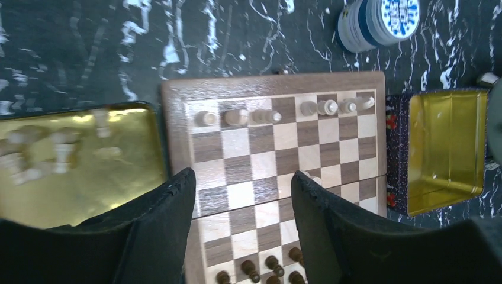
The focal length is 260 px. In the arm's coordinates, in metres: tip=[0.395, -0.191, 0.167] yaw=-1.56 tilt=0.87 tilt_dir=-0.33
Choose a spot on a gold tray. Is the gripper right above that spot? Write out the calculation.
Gold tray: at (109, 177)
Where the gripper would land: (199, 152)
Gap right in the picture ≈ -0.086 m
Gap up in the picture ≈ -0.024 m
Picture right, in the arm's axes = (cos(yaw), sin(yaw)) = (cos(-1.56), sin(-1.56)) = (0.011, -1.000)
Picture up, in the arm's axes = (-sin(yaw), cos(yaw)) = (1.000, 0.011)
Move = gap right × picture right + gap up × picture up = -0.086 × (0.011, -1.000) + (-0.024) × (1.000, 0.011) = (-0.025, 0.086) m
New position = tip + move = (0.395, -0.191) + (-0.025, 0.086) = (0.370, -0.105) m
Length of the move = √((-0.025)² + 0.086²) = 0.090 m
Lined up (within 0.02 m)? 0.090 ≥ 0.02, so no
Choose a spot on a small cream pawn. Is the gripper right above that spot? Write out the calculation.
Small cream pawn: at (235, 116)
Where the gripper would land: (199, 152)
Gap right in the picture ≈ 0.036 m
Gap up in the picture ≈ 0.038 m
Picture right, in the arm's axes = (cos(yaw), sin(yaw)) = (cos(-1.56), sin(-1.56)) = (0.011, -1.000)
Picture up, in the arm's axes = (-sin(yaw), cos(yaw)) = (1.000, 0.011)
Move = gap right × picture right + gap up × picture up = 0.036 × (0.011, -1.000) + 0.038 × (1.000, 0.011) = (0.038, -0.036) m
New position = tip + move = (0.395, -0.191) + (0.038, -0.036) = (0.433, -0.227) m
Length of the move = √(0.038² + (-0.036)²) = 0.052 m
Lined up (within 0.02 m)? 0.052 ≥ 0.02, so no
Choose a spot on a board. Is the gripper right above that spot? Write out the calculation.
Board: at (244, 159)
Where the gripper would land: (199, 152)
Gap right in the picture ≈ 0.051 m
Gap up in the picture ≈ -0.009 m
Picture right, in the arm's axes = (cos(yaw), sin(yaw)) = (cos(-1.56), sin(-1.56)) = (0.011, -1.000)
Picture up, in the arm's axes = (-sin(yaw), cos(yaw)) = (1.000, 0.011)
Move = gap right × picture right + gap up × picture up = 0.051 × (0.011, -1.000) + (-0.009) × (1.000, 0.011) = (-0.008, -0.051) m
New position = tip + move = (0.395, -0.191) + (-0.008, -0.051) = (0.387, -0.242) m
Length of the move = √((-0.008)² + (-0.051)²) = 0.052 m
Lined up (within 0.02 m)? 0.052 ≥ 0.02, so no
